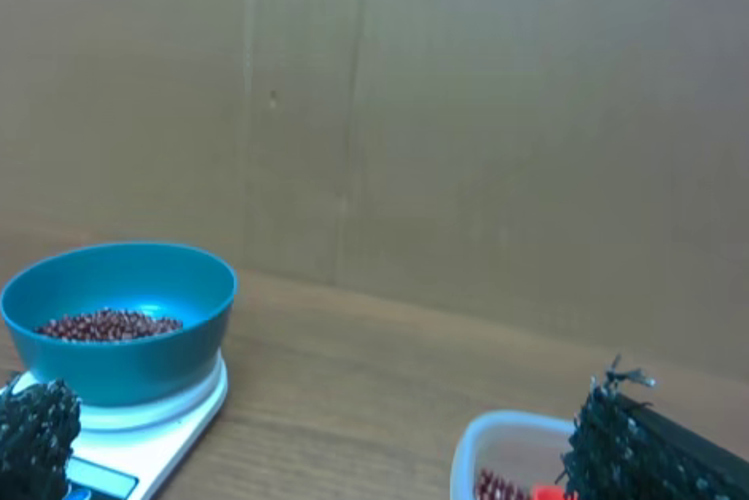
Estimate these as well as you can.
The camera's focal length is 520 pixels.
How far is the bowl near column 161, row 279 beyond where the jaws currently end, along the gripper axis? Report lengths in meters.
About 0.334m, forward only.
Measure the gap from the fingertips to the scale near column 132, row 445. Report lengths in meters.
Around 0.307m to the scale near column 132, row 445.
The bowl near column 161, row 279, left of the hand or right of it?
From what I can see, left.
